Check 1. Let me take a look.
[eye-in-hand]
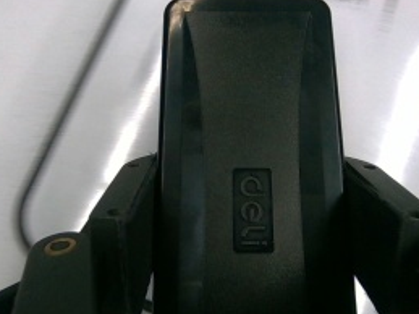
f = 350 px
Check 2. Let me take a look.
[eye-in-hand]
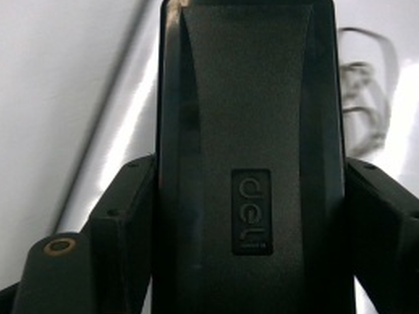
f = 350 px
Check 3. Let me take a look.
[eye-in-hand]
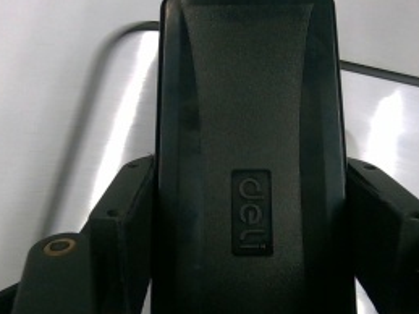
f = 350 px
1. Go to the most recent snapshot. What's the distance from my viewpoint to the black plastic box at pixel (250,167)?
about 8.2cm
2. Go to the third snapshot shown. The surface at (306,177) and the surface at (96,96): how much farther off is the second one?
about 5.1cm
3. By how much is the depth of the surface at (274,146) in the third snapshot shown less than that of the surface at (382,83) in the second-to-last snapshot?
4.2cm
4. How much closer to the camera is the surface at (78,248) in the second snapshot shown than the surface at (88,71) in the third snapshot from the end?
7.1cm
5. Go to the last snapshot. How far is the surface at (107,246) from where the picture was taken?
about 6.6cm
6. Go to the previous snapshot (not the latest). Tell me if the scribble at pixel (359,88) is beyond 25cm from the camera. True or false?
false
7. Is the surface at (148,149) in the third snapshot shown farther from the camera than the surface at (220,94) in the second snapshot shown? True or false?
true
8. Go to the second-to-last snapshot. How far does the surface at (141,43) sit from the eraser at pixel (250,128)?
about 7.2cm
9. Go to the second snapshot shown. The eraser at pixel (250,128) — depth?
about 8.4cm
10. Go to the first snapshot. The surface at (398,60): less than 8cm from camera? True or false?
false
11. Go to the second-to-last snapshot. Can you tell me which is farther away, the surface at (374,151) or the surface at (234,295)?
the surface at (374,151)
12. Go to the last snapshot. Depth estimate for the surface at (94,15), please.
about 14.2cm
